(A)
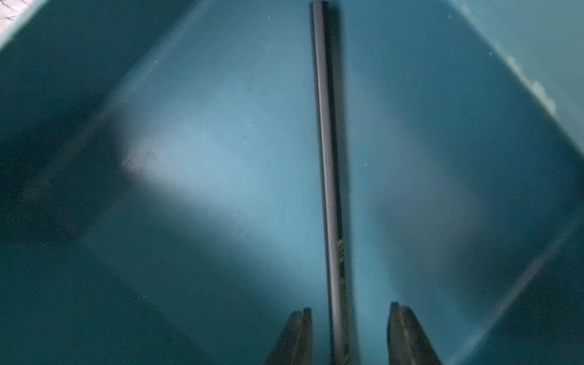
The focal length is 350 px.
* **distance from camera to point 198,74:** 0.139 m.
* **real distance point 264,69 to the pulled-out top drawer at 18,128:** 0.078 m.
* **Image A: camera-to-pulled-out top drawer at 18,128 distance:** 0.117 m.
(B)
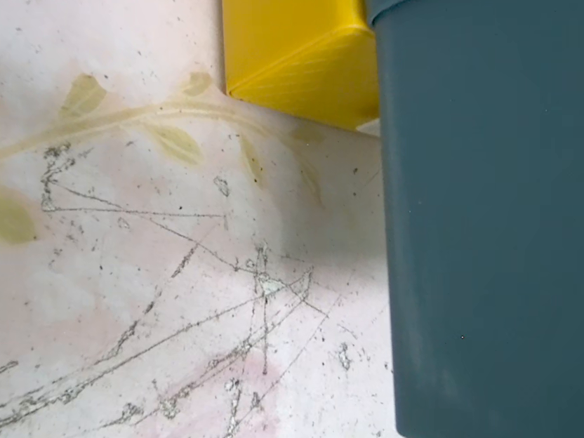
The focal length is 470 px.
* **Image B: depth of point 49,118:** 0.157 m.
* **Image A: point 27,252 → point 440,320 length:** 0.157 m.
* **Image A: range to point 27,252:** 0.137 m.
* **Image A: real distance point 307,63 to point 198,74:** 0.043 m.
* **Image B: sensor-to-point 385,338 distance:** 0.289 m.
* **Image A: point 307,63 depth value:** 0.135 m.
